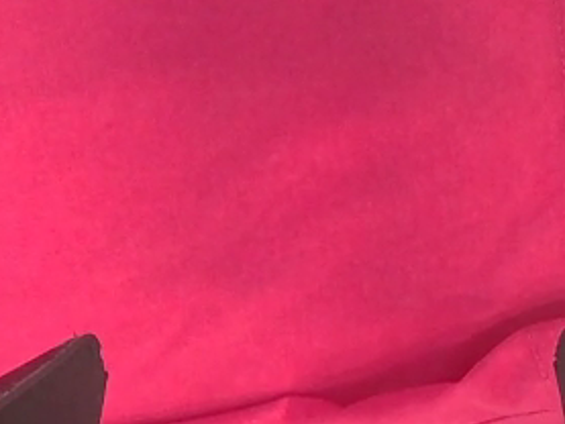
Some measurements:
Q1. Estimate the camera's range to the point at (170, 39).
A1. About 234 mm.

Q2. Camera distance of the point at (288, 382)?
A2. Somewhere near 263 mm.

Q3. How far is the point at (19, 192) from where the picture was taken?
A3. I'd estimate 253 mm.

